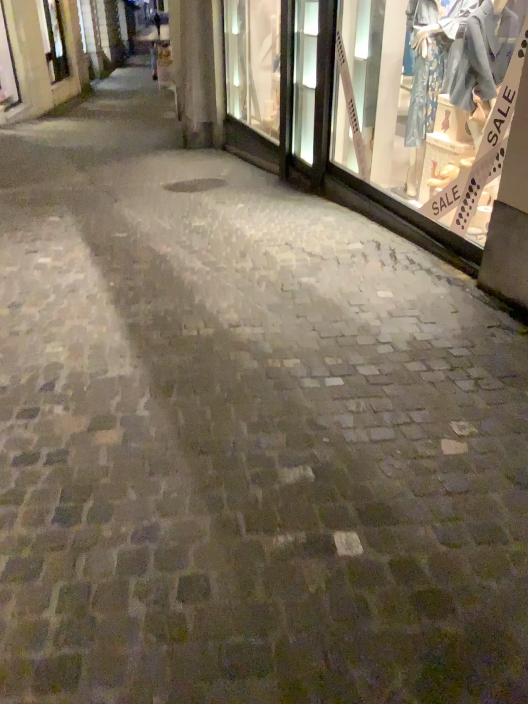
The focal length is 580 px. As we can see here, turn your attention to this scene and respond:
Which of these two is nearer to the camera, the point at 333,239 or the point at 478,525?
the point at 478,525

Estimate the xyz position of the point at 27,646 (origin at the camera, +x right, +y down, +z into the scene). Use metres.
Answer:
(-0.55, 0.71, 1.37)

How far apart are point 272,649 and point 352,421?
990 mm

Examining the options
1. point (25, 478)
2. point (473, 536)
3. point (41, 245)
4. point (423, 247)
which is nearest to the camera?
point (473, 536)

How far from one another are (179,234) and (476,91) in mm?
2448

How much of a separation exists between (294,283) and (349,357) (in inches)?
43.8

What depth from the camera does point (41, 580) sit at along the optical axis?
60.7 inches

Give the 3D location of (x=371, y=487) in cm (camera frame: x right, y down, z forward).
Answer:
(34, 45, 185)

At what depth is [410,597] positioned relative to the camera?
147cm

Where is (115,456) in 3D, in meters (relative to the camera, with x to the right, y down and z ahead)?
(-0.51, 0.39, 2.02)

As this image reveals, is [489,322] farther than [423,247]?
No

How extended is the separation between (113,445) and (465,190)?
2751 mm

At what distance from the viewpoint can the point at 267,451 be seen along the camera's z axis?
6.67 ft

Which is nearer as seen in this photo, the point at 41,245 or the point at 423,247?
the point at 423,247

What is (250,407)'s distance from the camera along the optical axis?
2289mm

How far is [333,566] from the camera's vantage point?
1.56 metres

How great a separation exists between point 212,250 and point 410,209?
1.56 m

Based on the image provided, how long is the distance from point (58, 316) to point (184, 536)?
1966mm

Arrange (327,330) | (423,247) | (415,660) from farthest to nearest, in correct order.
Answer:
(423,247) → (327,330) → (415,660)

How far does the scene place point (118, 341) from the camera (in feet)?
9.56

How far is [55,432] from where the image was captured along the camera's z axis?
217cm

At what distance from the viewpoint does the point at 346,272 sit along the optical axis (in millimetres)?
3848

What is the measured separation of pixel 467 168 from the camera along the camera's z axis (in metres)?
3.69
